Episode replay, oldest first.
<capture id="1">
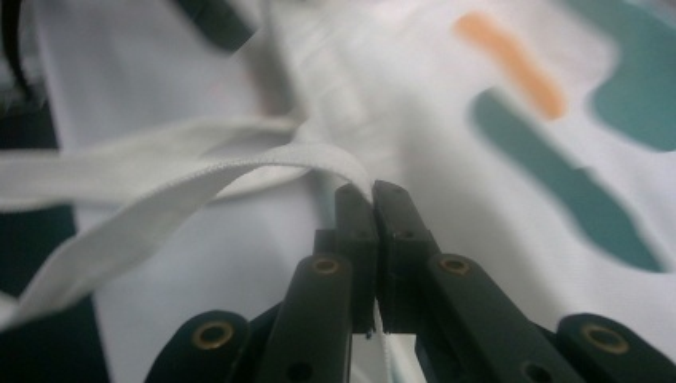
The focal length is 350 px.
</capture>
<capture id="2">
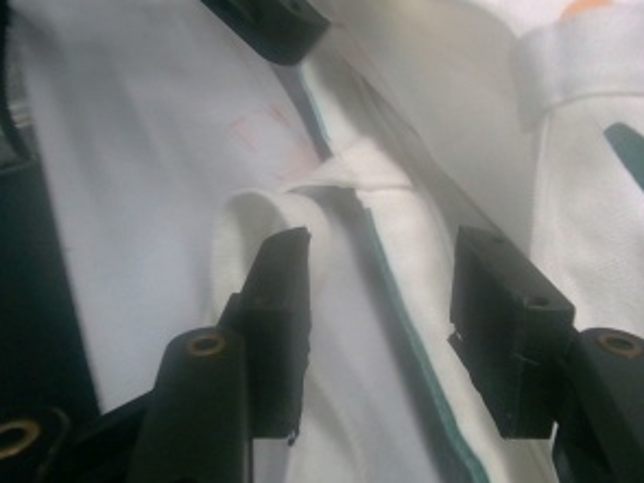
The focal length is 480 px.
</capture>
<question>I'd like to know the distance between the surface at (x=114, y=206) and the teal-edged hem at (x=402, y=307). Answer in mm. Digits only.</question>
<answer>130</answer>
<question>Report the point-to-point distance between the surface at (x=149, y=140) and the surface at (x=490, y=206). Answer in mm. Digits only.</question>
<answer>157</answer>
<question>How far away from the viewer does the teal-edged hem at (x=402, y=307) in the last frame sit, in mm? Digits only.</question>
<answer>169</answer>
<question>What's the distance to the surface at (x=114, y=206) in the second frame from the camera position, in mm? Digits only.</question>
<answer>207</answer>
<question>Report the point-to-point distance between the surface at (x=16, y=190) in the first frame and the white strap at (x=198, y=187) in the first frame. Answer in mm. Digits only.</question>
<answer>87</answer>
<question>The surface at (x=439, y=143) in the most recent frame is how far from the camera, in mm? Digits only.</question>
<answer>190</answer>
